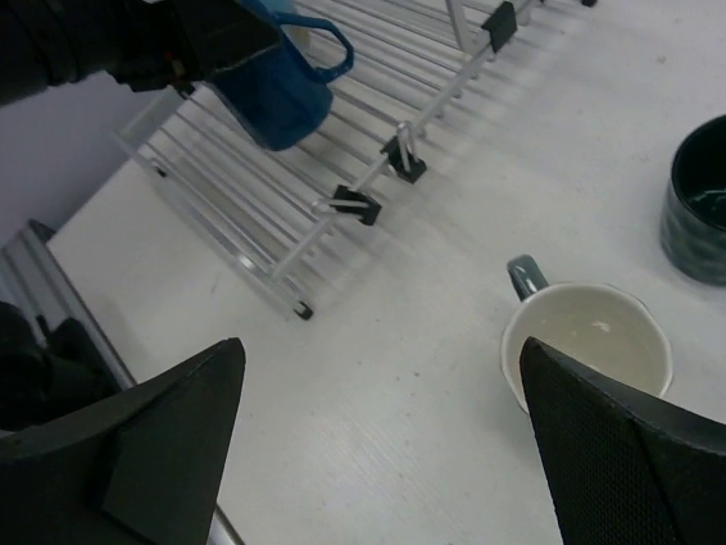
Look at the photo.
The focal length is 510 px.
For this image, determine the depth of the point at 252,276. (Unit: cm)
approx. 49.9 cm

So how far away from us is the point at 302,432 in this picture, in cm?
approx. 41.0 cm

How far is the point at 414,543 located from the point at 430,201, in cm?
approx. 27.9 cm

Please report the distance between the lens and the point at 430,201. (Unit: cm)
approx. 46.0 cm

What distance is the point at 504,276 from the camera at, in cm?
approx. 40.3 cm

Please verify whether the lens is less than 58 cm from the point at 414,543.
yes

